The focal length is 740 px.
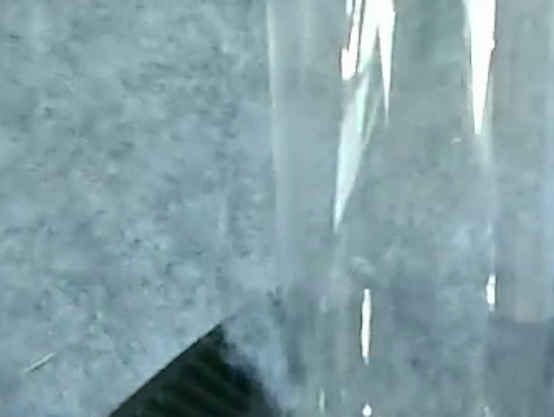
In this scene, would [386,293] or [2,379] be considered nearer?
[386,293]

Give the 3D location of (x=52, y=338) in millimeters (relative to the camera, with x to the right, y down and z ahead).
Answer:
(-42, 24, 145)

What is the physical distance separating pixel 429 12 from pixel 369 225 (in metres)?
0.03

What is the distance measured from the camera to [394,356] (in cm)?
11.8

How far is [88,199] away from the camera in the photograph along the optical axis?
0.449ft

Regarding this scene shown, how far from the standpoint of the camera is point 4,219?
142mm

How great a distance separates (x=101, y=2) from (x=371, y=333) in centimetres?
7.1

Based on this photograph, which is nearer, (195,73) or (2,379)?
(195,73)

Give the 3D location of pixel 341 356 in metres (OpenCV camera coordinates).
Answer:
(0.010, 0.024, 0.120)

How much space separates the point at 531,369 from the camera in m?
0.11

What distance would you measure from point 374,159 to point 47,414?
83 millimetres

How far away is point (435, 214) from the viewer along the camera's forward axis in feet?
0.37

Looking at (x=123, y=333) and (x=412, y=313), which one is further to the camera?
(x=123, y=333)

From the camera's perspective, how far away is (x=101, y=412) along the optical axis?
146 millimetres

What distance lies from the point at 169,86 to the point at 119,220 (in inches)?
1.02

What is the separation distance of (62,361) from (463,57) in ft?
0.30

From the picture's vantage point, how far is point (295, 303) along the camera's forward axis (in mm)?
123

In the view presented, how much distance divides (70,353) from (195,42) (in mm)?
63

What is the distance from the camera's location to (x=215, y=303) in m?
0.14

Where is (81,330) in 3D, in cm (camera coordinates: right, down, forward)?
(-3.6, 2.2, 14.3)

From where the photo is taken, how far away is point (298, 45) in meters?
0.12
